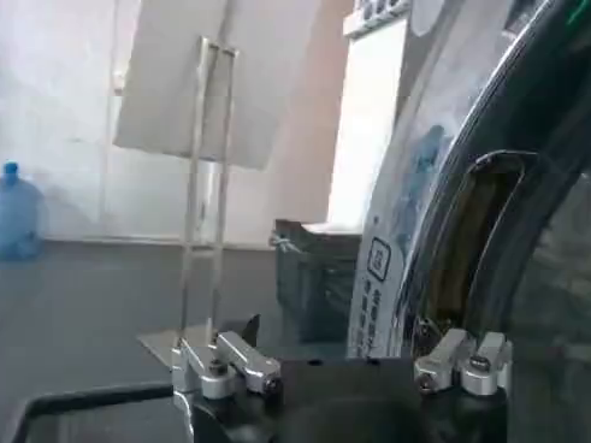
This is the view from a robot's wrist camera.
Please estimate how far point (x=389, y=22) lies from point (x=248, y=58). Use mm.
Estimated: 634 mm.
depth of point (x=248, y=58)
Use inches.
Depth: 55.8 in.
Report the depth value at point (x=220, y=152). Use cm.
About 148.0 cm.
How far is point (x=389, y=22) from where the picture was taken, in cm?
Close to 162.2 cm.
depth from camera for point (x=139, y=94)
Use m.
Around 1.232 m.
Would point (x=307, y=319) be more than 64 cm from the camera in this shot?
yes
